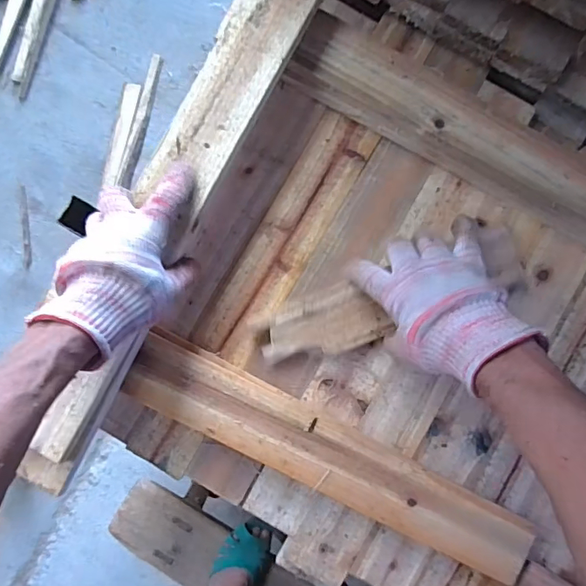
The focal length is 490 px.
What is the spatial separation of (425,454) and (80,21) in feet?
6.054

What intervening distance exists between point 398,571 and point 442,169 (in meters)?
0.399

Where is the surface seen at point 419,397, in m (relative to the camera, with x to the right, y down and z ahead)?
(0.125, 0.104, 0.477)

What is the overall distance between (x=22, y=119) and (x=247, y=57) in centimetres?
149.5

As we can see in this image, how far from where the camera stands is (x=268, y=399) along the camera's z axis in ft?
1.450

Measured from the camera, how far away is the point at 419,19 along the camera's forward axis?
515mm

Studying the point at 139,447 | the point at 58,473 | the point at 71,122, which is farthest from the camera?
the point at 71,122

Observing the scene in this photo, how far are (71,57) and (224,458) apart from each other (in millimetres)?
1688

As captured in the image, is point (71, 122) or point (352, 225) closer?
point (352, 225)

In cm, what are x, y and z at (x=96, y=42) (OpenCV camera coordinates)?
(-65.7, -82.9, 170.8)

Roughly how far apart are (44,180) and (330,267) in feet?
4.761

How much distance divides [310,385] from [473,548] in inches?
8.20

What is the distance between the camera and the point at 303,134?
0.516 metres

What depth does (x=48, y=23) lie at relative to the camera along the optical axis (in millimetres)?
1710

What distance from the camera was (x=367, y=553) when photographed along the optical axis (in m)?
0.453

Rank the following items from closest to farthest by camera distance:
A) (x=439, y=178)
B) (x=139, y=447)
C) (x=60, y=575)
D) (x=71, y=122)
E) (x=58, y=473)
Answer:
(x=58, y=473) → (x=139, y=447) → (x=439, y=178) → (x=60, y=575) → (x=71, y=122)

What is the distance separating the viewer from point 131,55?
1703mm

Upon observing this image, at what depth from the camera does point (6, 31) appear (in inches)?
66.58

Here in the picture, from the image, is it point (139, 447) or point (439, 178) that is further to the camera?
point (439, 178)

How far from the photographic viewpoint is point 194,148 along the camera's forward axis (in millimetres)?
443

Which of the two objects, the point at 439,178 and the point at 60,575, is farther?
the point at 60,575

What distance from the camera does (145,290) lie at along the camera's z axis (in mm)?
375

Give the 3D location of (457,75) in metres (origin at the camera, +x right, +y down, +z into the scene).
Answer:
(0.170, -0.222, 0.532)
